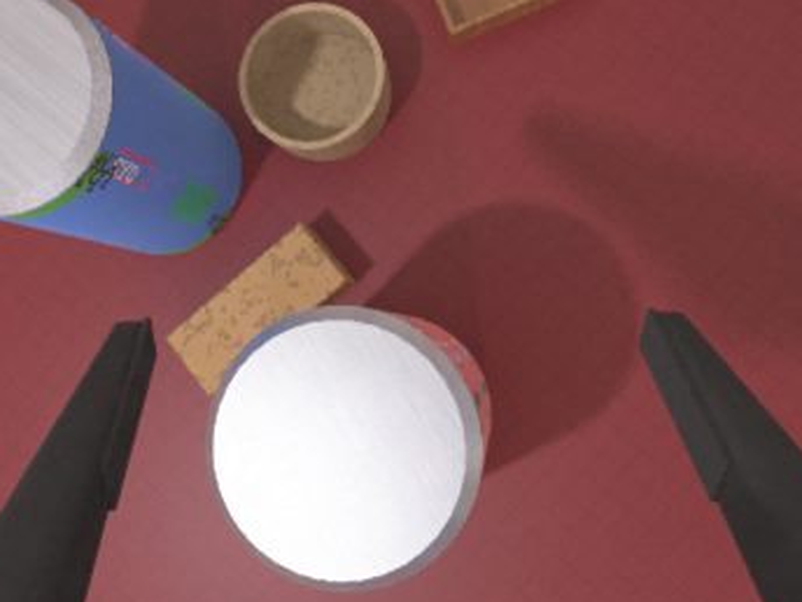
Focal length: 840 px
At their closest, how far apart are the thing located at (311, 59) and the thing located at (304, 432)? 62 mm.
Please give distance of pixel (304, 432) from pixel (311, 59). 171 mm.
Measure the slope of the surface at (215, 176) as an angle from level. 90 degrees.
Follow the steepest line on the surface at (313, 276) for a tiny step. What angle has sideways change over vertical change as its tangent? 90 degrees.
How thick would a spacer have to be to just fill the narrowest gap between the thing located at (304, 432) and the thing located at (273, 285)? 10 mm.
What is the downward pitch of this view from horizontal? 82 degrees.
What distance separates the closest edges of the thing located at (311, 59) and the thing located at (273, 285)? 26 mm.
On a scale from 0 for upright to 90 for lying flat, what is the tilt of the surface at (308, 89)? 90 degrees.
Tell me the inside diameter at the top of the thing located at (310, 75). 49 mm.
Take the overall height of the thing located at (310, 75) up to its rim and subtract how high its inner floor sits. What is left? 23 mm.
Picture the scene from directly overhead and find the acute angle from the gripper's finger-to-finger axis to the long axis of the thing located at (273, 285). 38 degrees.
